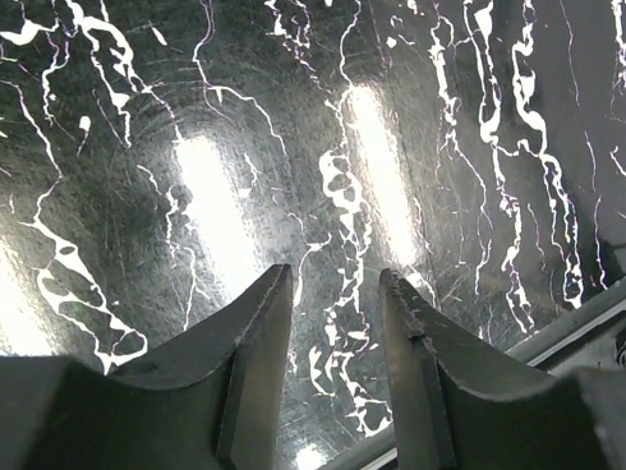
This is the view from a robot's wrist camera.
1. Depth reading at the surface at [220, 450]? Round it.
3in
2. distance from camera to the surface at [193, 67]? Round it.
11in
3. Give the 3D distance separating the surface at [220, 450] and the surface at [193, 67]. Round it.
9in
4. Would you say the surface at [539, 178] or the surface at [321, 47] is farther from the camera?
the surface at [539, 178]
